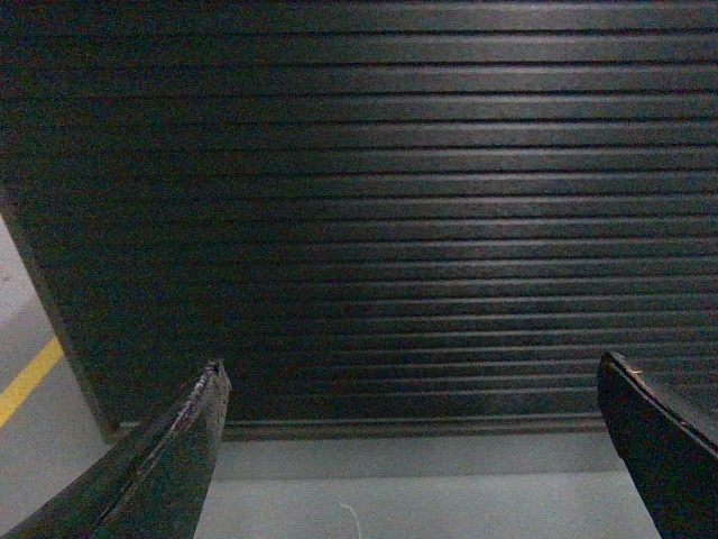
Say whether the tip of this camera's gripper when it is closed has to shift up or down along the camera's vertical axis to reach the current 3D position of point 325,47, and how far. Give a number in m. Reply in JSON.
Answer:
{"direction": "up", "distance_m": 0.206}

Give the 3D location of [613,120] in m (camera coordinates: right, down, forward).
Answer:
(0.208, -0.137, 0.386)

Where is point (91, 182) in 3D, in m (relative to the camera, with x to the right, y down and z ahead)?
(-0.250, -0.088, 0.404)

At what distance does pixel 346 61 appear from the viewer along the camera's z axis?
14.18 inches

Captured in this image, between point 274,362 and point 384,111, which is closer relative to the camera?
point 384,111

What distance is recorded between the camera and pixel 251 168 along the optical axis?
1.323ft

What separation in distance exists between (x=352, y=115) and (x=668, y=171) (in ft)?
0.949

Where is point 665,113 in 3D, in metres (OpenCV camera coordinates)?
(0.250, -0.141, 0.383)

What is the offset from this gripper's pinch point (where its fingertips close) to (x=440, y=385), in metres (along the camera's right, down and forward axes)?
(0.075, 0.104, 0.442)

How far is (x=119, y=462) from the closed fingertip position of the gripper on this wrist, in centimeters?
5.7

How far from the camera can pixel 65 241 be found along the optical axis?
430 mm

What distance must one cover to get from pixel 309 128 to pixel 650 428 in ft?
1.177

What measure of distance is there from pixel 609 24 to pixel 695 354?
1.230ft

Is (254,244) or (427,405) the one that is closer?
(254,244)

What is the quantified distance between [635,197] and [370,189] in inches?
9.73

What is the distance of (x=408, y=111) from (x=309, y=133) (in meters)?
0.087

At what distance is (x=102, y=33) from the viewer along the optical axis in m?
0.345

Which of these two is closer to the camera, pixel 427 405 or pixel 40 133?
pixel 40 133

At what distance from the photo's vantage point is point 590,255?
1.485 feet

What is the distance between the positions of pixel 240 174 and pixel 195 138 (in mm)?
47

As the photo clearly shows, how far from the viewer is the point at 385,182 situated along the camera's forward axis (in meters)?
0.412

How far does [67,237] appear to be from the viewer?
428 mm

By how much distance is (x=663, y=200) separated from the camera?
42.4cm

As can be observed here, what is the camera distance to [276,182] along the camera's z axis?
0.411 m

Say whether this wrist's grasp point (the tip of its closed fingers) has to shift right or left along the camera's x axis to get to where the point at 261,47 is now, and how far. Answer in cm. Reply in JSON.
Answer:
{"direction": "left", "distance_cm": 9.4}
